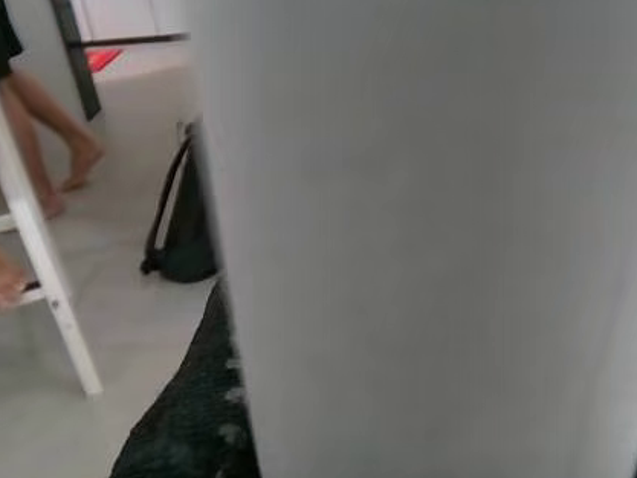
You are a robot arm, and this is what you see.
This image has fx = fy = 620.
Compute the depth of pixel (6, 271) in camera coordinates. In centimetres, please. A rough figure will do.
110 cm
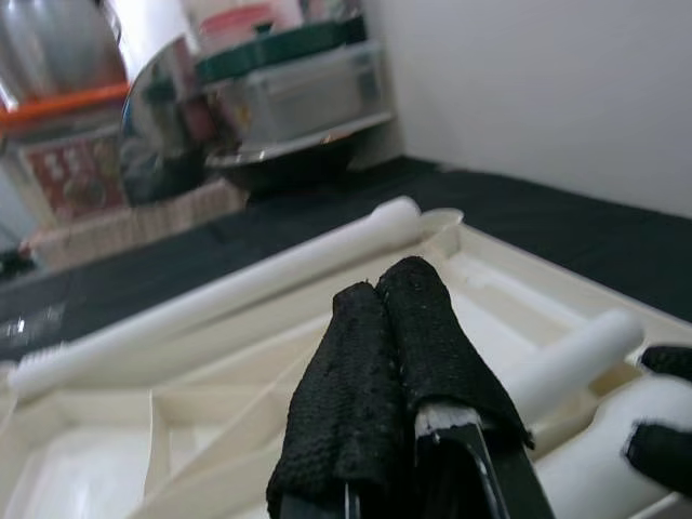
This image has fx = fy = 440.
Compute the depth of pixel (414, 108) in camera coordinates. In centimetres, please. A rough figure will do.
79 cm
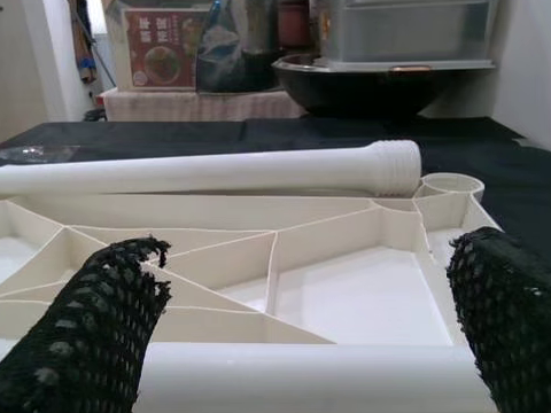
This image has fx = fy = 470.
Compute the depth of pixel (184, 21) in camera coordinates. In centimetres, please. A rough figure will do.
105 cm
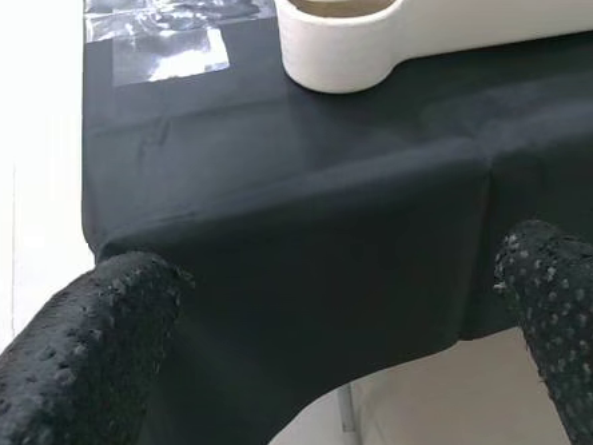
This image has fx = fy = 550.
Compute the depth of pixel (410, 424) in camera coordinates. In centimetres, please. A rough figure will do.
80 cm
